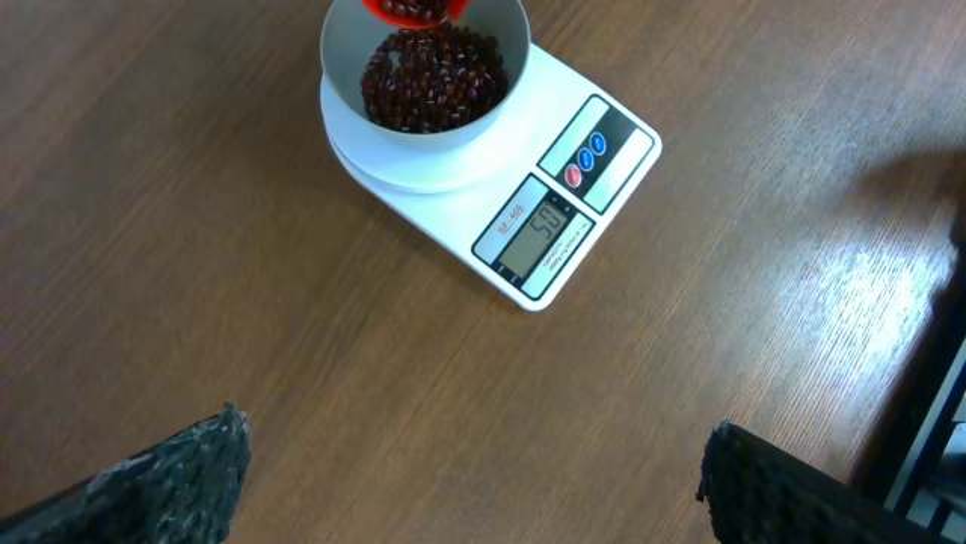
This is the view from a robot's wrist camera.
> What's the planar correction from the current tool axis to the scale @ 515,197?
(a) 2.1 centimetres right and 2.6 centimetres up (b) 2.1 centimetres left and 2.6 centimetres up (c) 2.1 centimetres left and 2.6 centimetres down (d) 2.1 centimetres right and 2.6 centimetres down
(d)
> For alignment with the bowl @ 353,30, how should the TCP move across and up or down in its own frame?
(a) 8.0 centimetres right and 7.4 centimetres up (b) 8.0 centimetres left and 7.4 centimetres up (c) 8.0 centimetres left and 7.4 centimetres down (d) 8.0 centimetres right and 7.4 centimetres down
(b)
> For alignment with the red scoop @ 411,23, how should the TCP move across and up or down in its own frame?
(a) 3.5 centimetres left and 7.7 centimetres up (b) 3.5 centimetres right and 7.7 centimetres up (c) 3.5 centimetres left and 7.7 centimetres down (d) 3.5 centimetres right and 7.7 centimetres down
(a)
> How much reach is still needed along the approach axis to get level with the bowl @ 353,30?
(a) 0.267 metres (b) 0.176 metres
(a)
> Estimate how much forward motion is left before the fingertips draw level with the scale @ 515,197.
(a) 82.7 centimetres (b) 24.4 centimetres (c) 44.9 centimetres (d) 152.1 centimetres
(b)
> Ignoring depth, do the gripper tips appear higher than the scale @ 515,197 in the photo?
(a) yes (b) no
(b)
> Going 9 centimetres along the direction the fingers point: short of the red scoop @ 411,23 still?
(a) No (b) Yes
(b)
